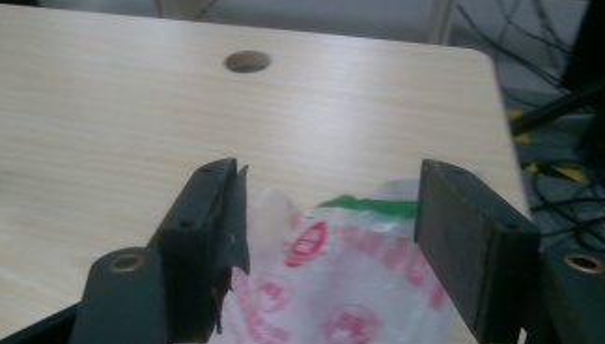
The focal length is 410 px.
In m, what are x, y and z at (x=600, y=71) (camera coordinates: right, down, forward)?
(0.866, -0.291, 1.192)

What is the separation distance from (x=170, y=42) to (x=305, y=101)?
19.6cm

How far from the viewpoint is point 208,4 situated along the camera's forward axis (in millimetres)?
2099

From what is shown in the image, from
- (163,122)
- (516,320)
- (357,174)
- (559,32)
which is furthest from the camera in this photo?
(559,32)

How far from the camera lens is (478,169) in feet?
1.02

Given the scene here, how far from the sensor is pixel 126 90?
0.39m

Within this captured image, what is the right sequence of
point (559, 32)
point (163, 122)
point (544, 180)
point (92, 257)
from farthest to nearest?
point (559, 32) > point (544, 180) > point (163, 122) > point (92, 257)

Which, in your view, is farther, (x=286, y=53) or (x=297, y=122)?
(x=286, y=53)

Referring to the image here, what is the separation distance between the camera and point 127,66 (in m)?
0.42

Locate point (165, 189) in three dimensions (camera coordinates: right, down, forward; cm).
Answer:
(-9.9, 1.3, 29.0)

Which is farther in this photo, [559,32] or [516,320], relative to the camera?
[559,32]

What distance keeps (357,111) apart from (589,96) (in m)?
1.13

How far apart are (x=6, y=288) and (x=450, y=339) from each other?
0.25 metres

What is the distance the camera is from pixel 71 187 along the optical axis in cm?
29.0

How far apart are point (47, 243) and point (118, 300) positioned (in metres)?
0.24

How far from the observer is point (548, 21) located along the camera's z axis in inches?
63.15

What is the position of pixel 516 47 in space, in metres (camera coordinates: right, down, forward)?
(0.959, -0.559, 1.830)

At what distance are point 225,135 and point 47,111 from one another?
170mm

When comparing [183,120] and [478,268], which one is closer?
[478,268]

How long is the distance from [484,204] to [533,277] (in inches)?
0.58

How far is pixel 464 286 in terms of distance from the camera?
8.0 cm

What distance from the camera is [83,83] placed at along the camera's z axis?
0.39 metres

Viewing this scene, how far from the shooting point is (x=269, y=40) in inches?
18.32
